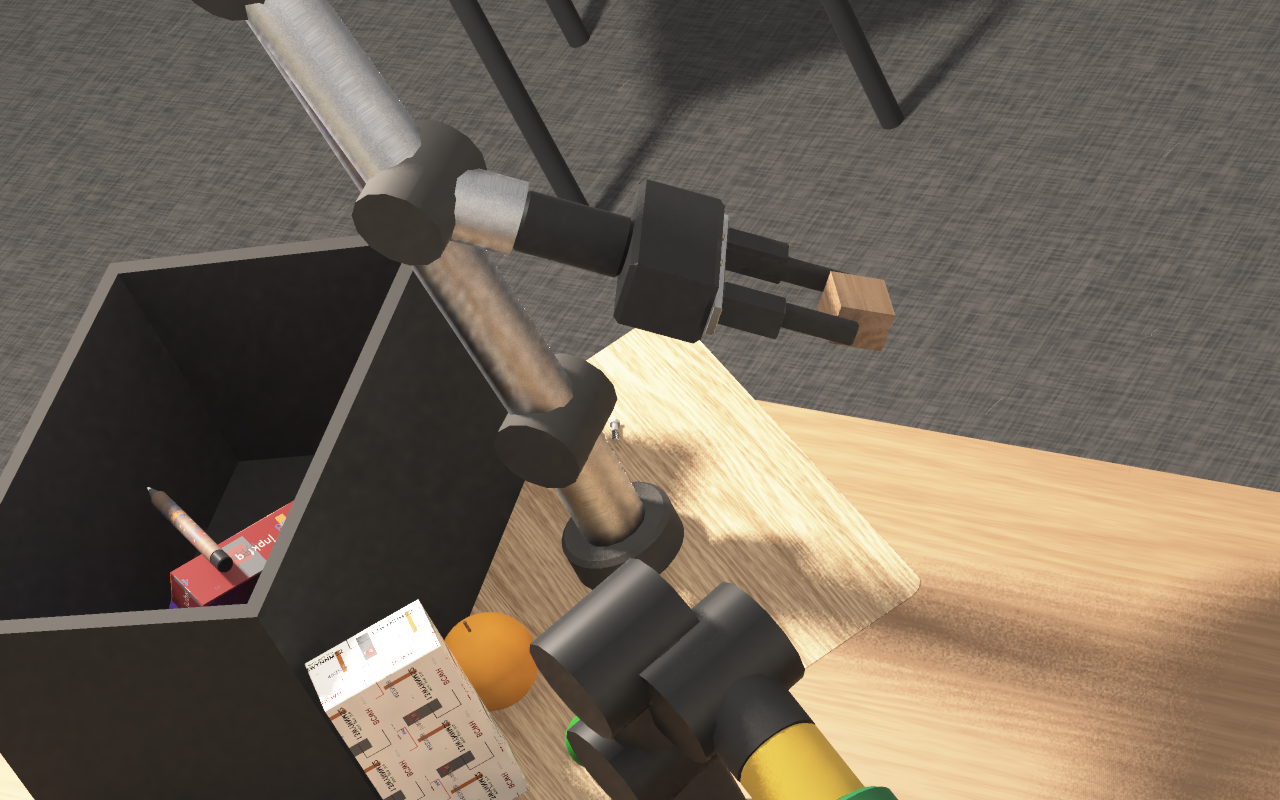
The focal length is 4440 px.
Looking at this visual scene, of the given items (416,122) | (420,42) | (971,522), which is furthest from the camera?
(420,42)

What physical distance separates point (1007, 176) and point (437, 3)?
1.016 m

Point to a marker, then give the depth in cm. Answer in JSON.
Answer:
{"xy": [190, 530], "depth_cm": 344.2}

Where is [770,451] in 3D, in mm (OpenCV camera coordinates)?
(100, 39, 3395)

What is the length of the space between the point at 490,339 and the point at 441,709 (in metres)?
0.270

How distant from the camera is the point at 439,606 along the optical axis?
3359mm

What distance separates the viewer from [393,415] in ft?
10.900

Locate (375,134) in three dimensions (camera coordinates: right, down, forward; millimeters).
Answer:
(-179, -179, 2999)

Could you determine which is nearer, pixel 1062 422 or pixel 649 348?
pixel 649 348

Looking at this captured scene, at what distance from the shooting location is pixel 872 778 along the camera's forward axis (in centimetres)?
309.8

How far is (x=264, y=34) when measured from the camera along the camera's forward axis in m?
3.011

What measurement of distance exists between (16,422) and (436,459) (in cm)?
208.4

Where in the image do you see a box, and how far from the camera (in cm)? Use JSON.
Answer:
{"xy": [414, 714], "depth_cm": 315.9}

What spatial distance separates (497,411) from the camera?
3.460 m

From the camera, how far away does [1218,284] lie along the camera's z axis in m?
4.668

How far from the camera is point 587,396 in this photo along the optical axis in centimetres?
326.8

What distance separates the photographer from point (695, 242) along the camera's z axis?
9.922 feet

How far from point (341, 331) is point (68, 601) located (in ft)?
0.989

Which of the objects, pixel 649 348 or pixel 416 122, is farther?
pixel 649 348
